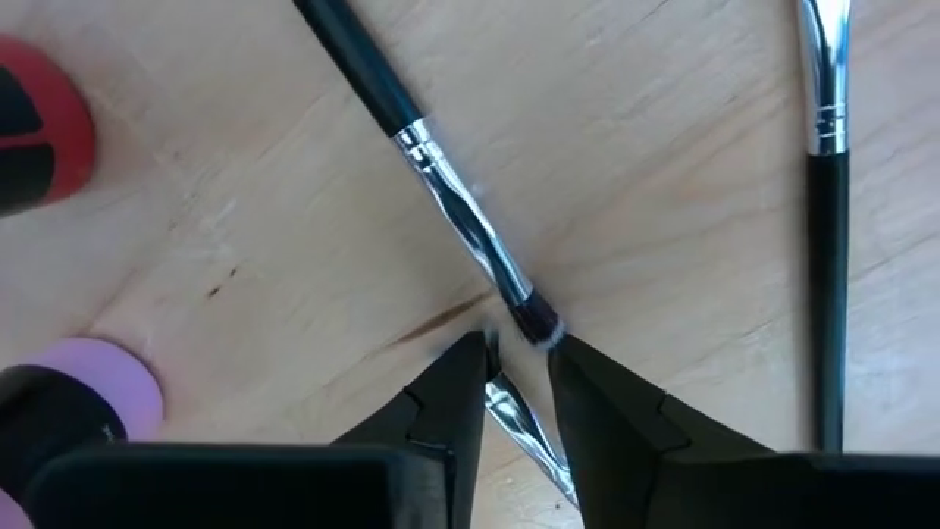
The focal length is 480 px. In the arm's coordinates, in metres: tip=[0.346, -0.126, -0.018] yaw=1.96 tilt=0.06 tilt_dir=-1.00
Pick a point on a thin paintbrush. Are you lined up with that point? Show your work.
Thin paintbrush: pixel (517, 419)
Spot straight below the gripper: (518, 352)
Error right in the picture ≈ 0.001 m
Error up in the picture ≈ -0.014 m
Picture right, in the arm's axes = (cos(yaw), sin(yaw)) = (cos(1.96), sin(1.96)) = (-0.379, 0.925)
Picture up, in the arm's axes = (-sin(yaw), cos(yaw)) = (-0.925, -0.379)
Move = error right * picture right + error up * picture up = 0.001 * (-0.379, 0.925) + (-0.014) * (-0.925, -0.379) = (0.013, 0.006) m
Target = tip + move = (0.346, -0.126) + (0.013, 0.006) = (0.359, -0.120) m
Distance to move = sqrt(0.013^2 + 0.006^2) = 0.014 m
Lined up (within 0.02 m)? 0.014 < 0.02, so yes
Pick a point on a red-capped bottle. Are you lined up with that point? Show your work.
Red-capped bottle: pixel (43, 124)
Spot straight below the gripper: (518, 352)
Error right in the picture ≈ -0.085 m
Error up in the picture ≈ 0.051 m
Picture right, in the arm's axes = (cos(yaw), sin(yaw)) = (cos(1.96), sin(1.96)) = (-0.379, 0.925)
Picture up, in the arm's axes = (-sin(yaw), cos(yaw)) = (-0.925, -0.379)
Move = error right * picture right + error up * picture up = -0.085 * (-0.379, 0.925) + 0.051 * (-0.925, -0.379) = (-0.015, -0.098) m
Target = tip + move = (0.346, -0.126) + (-0.015, -0.098) = (0.331, -0.224) m
Distance to move = sqrt((-0.015)^2 + (-0.098)^2) = 0.099 m
Lined up (within 0.02 m)? 0.099 >= 0.02, so no
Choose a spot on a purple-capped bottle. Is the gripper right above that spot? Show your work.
Purple-capped bottle: pixel (88, 388)
Spot straight below the gripper: (518, 352)
Error right in the picture ≈ -0.095 m
Error up in the picture ≈ -0.005 m
Picture right, in the arm's axes = (cos(yaw), sin(yaw)) = (cos(1.96), sin(1.96)) = (-0.379, 0.925)
Picture up, in the arm's axes = (-sin(yaw), cos(yaw)) = (-0.925, -0.379)
Move = error right * picture right + error up * picture up = -0.095 * (-0.379, 0.925) + (-0.005) * (-0.925, -0.379) = (0.041, -0.086) m
Target = tip + move = (0.346, -0.126) + (0.041, -0.086) = (0.387, -0.212) m
Distance to move = sqrt(0.041^2 + (-0.086)^2) = 0.095 m
Lined up (within 0.02 m)? 0.095 >= 0.02, so no
